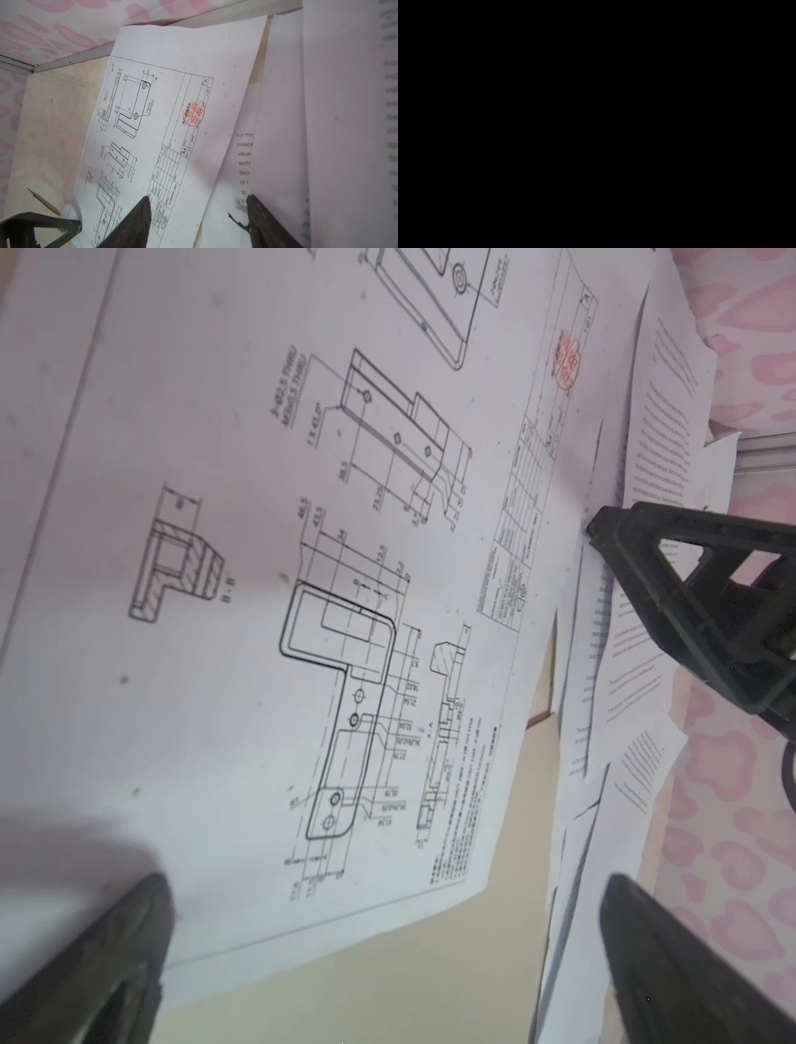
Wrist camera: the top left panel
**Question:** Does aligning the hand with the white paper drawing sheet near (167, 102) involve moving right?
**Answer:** no

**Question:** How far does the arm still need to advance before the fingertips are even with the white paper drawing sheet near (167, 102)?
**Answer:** Approx. 3.0in.

